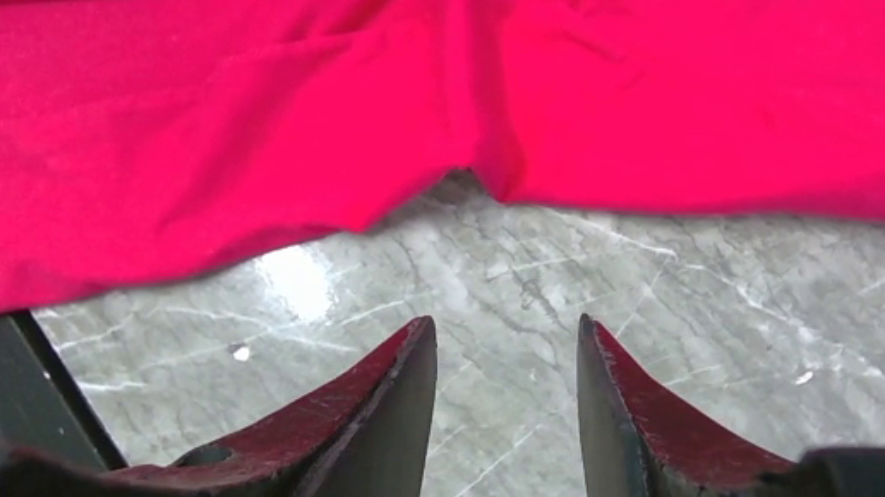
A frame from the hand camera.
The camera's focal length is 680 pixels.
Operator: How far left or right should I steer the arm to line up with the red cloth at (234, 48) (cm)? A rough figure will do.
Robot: 14 cm left
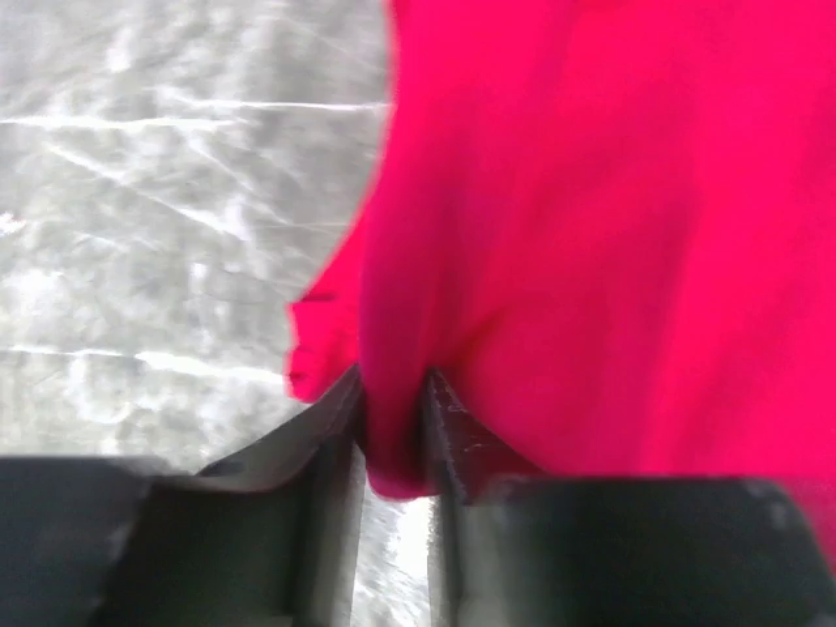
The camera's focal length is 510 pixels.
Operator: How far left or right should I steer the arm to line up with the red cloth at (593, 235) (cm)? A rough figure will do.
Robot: 6 cm right
